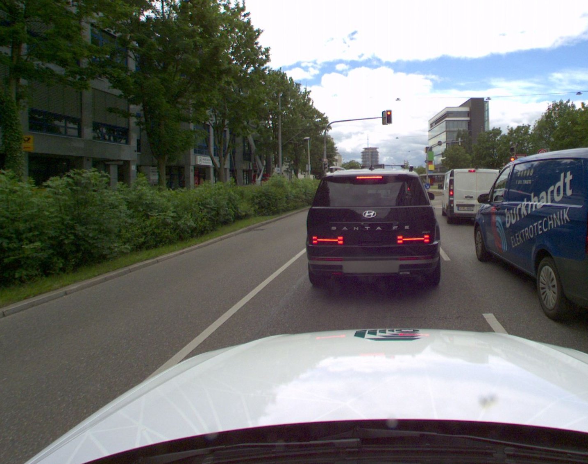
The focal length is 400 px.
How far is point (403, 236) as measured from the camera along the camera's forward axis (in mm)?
4961

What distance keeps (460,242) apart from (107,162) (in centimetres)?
2476

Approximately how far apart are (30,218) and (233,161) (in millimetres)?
30709

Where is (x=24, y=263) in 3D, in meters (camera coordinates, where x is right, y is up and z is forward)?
(-3.96, -0.40, 7.27)

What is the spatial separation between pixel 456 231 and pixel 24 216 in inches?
378

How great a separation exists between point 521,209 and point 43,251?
24.2 ft

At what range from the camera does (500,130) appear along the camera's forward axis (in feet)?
190

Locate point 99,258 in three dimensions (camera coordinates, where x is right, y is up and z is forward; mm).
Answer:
(-3716, -442, 9165)

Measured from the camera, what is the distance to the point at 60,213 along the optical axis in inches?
309

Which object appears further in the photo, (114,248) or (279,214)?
(279,214)

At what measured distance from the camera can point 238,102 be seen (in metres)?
27.0

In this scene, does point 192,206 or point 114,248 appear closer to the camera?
point 114,248

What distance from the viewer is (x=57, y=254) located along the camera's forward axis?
819 centimetres

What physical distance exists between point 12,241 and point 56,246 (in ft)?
3.36

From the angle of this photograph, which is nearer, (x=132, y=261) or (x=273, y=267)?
(x=273, y=267)

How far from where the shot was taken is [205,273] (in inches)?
305

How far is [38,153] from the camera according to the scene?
20.4 m

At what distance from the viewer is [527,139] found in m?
50.2

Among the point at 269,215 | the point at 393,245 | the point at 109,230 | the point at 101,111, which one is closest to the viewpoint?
the point at 393,245

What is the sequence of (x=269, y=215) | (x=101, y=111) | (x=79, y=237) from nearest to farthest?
1. (x=79, y=237)
2. (x=269, y=215)
3. (x=101, y=111)

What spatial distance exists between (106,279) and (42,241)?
1130 millimetres

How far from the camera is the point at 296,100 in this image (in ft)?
146

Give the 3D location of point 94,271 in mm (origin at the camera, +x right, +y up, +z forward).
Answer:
(-3418, -618, 8247)
